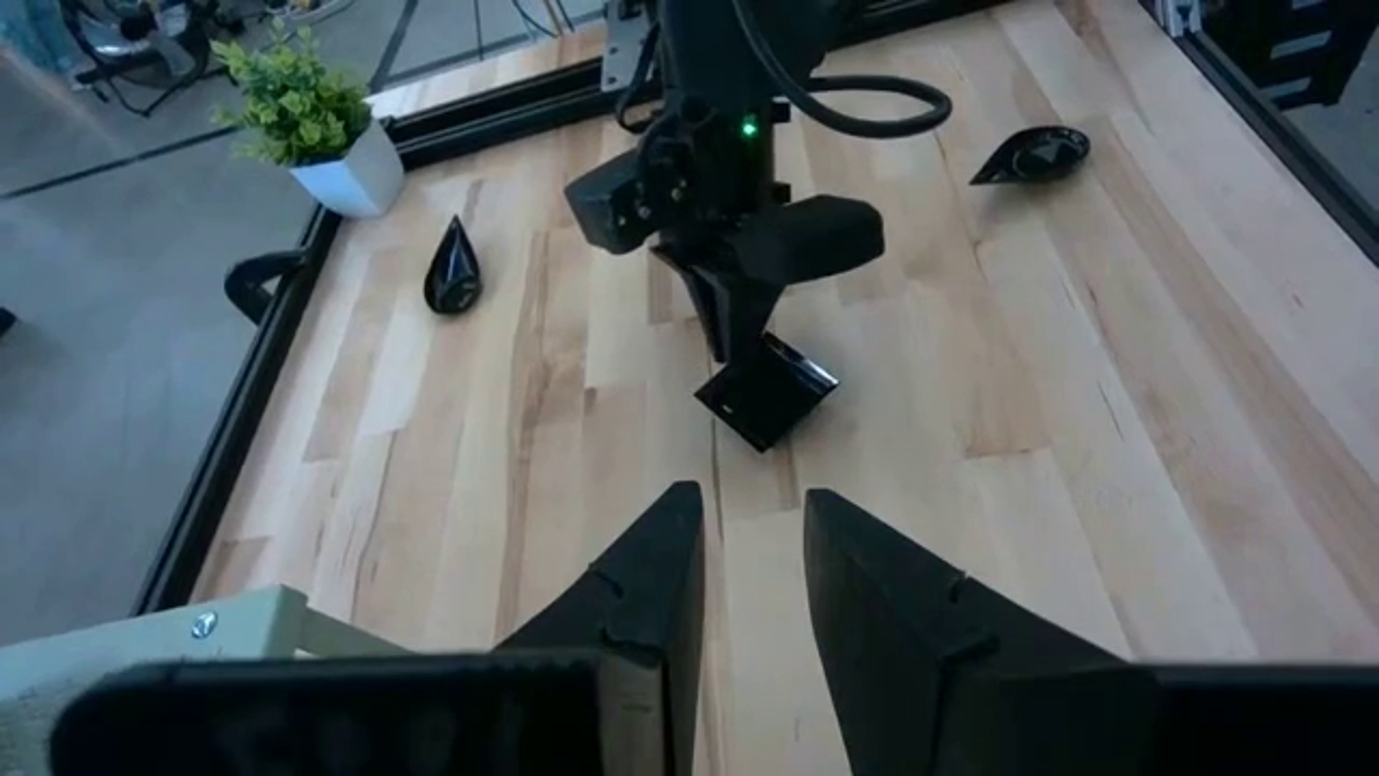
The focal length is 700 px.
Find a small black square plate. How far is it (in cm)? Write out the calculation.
Pixel: (763, 391)
Endpoints: (728, 425), (802, 356)
Size in the image = sqrt((802 - 728)**2 + (425 - 356)**2) = 101 px
Real size ~ 6.1 cm
Depth = focal length * real size / size in the image = 700 * 6.1 / 101 = 42.3 cm
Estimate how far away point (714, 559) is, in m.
0.371
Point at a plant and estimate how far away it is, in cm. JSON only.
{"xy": [304, 104], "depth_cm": 56.4}
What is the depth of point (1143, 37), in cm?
51.7
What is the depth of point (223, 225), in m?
2.583
